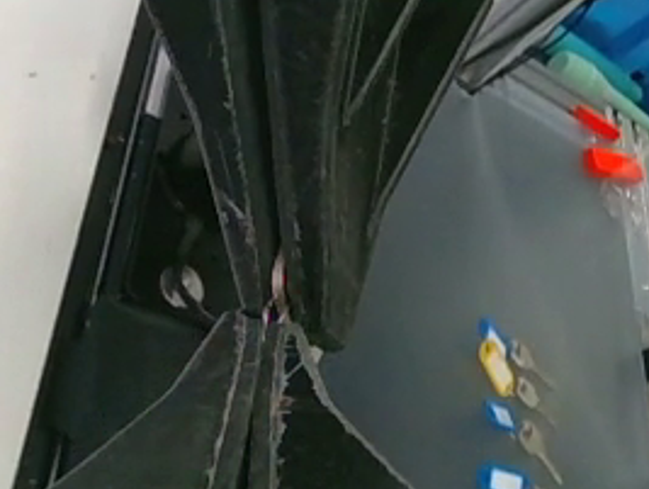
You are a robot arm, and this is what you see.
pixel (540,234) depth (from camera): 86.7 cm.
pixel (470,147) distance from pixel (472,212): 7.3 cm.
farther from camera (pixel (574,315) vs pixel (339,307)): Pixel (574,315).
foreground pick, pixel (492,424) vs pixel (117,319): Pixel (117,319).
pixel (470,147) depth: 86.3 cm.
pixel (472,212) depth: 82.2 cm.
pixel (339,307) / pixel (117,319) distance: 42.9 cm.
